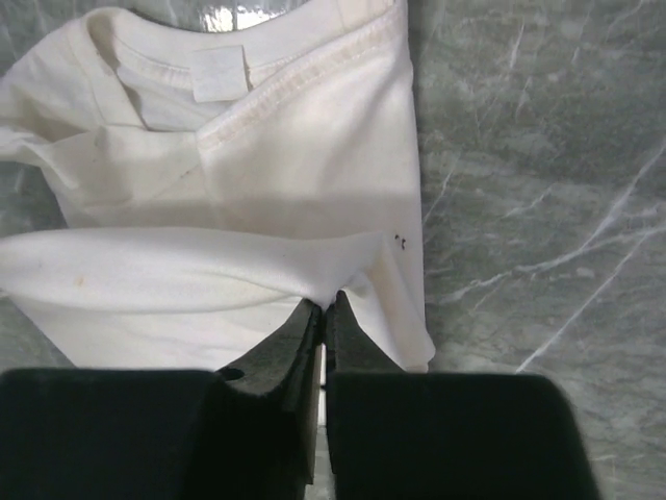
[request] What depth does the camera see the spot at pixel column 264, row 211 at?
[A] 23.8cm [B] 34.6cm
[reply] [A] 23.8cm
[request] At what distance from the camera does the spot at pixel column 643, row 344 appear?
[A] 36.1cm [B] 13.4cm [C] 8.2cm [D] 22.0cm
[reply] [D] 22.0cm
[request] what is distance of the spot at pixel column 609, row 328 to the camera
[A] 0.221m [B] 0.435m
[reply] [A] 0.221m
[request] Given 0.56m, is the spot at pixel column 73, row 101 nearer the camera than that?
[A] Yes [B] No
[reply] [A] Yes
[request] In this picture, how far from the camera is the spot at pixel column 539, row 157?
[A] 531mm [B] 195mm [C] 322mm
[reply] [B] 195mm
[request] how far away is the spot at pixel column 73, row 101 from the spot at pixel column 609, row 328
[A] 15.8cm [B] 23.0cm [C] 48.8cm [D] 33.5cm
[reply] [D] 33.5cm
